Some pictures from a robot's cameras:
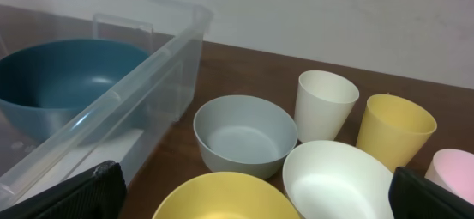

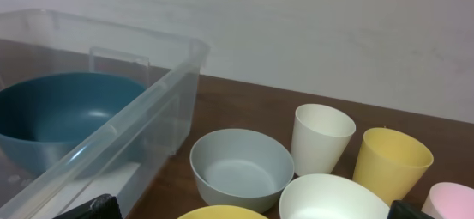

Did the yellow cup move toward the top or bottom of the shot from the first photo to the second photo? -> bottom
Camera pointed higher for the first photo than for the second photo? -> no
